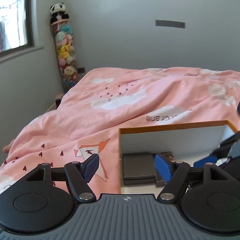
1. Estimate the camera's range to the grey case at <137, 167>.
0.30 m
2. What's the depth to the pink duvet at <126, 99>?
0.52 m
3. Along the viewing direction, how far away is point <85, 60>?
1.90 m
4. Camera distance of point <31, 62>?
1.24 m
5. From the grey case at <137, 167>, how far is the pink duvet at <126, 99>?
0.28 m
